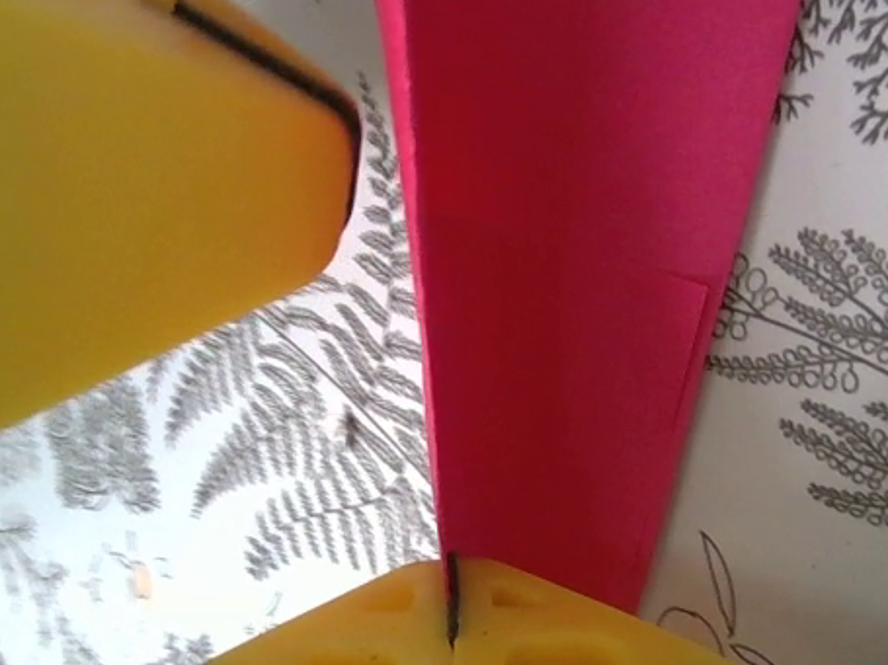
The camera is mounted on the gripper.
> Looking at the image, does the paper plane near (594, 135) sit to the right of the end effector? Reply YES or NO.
YES.
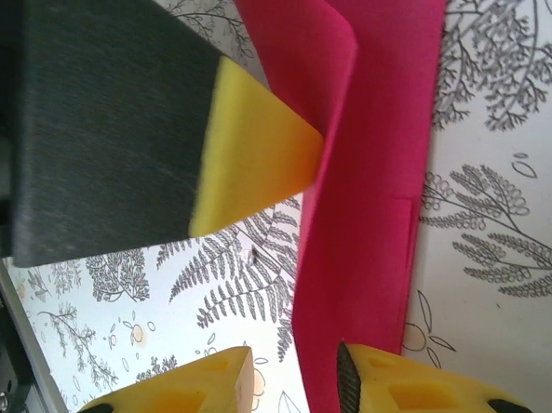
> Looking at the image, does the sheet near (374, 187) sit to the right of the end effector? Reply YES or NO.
YES.
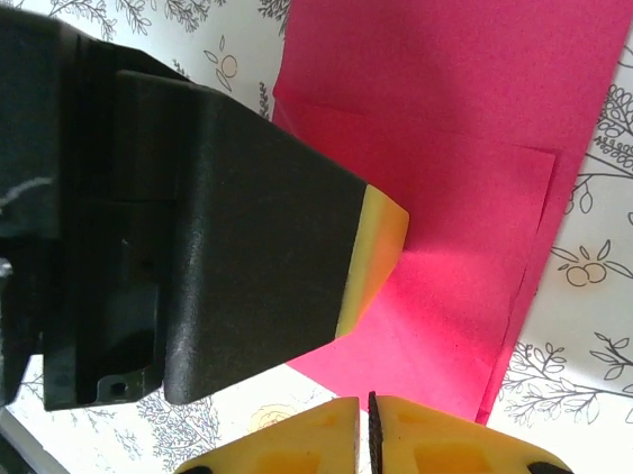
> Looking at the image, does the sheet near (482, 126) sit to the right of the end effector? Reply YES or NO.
YES.
